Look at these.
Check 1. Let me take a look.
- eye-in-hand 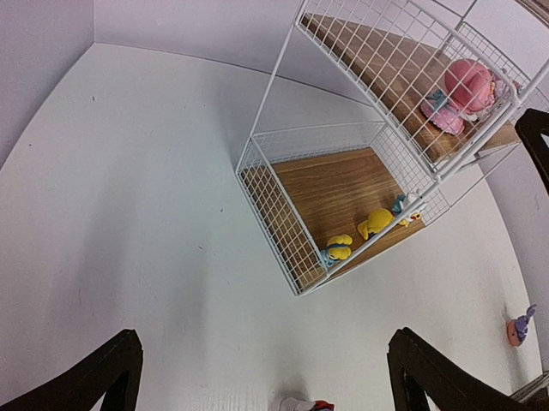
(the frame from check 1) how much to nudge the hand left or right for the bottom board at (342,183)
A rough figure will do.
right: 12 centimetres

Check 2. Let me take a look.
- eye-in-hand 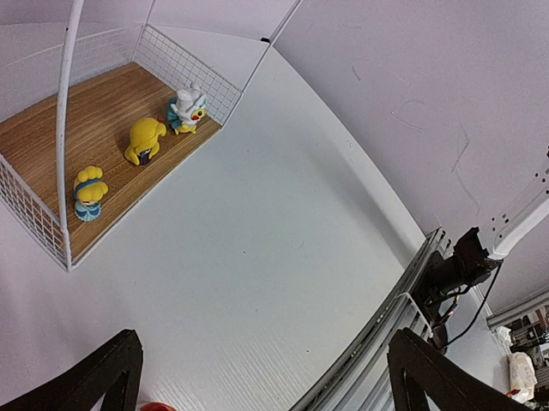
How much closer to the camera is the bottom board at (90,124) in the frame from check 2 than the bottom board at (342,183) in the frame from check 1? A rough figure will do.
17 centimetres

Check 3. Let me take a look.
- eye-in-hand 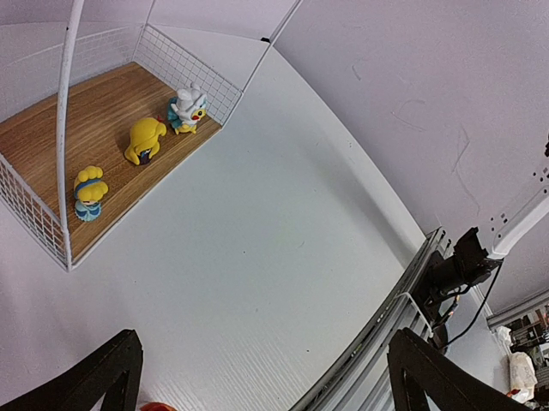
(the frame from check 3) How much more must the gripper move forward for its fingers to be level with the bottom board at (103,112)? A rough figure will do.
approx. 28 centimetres

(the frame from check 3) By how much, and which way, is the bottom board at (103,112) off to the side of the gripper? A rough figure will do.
left: 21 centimetres

